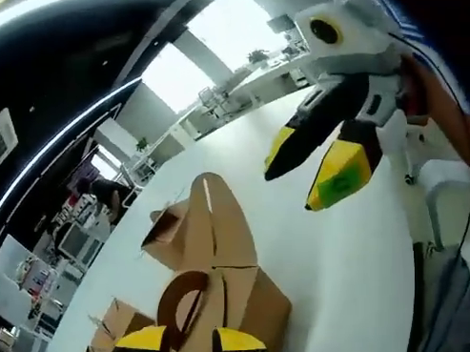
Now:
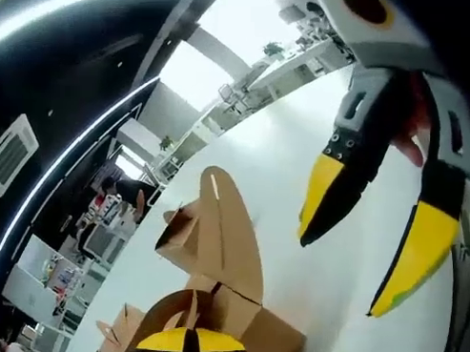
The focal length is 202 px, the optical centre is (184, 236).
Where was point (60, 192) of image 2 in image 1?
[36, 190]
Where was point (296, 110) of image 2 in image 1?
[274, 118]
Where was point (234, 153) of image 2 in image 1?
[214, 156]
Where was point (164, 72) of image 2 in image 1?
[146, 73]
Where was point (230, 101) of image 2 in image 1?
[209, 105]
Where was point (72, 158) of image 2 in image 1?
[49, 157]
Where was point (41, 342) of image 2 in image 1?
[18, 346]
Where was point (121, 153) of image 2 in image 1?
[97, 152]
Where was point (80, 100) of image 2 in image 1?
[61, 98]
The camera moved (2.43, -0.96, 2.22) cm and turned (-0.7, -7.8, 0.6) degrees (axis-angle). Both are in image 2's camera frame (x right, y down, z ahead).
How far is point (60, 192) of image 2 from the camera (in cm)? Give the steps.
In image 1: (36, 190)
Lens distortion: too large to triangulate
Depth ≈ 426.8 cm
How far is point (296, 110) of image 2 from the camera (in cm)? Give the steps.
In image 1: (274, 118)
Lens distortion: too large to triangulate
Depth ≈ 42.5 cm
